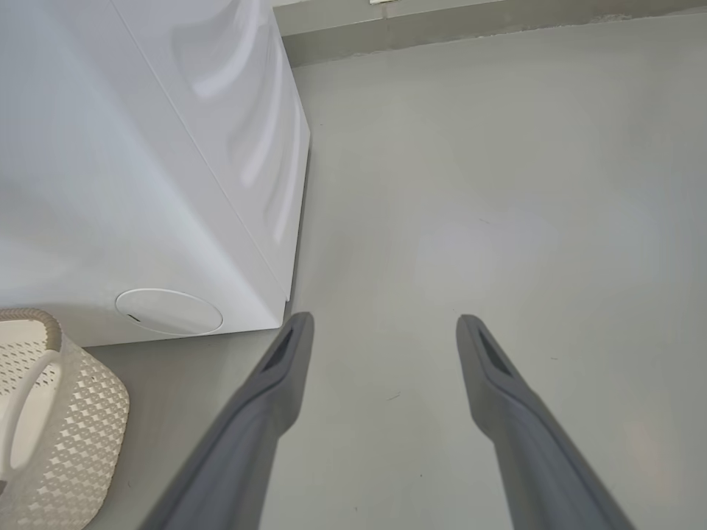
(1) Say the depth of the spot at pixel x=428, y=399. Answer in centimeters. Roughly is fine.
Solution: 36
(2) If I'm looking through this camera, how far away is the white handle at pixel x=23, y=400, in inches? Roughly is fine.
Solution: 11
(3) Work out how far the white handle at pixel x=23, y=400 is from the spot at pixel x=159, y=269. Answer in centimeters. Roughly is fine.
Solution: 14
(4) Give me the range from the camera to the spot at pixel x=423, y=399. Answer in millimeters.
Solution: 363
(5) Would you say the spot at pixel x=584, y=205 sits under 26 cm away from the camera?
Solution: no
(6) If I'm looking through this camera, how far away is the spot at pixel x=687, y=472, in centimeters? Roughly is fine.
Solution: 27
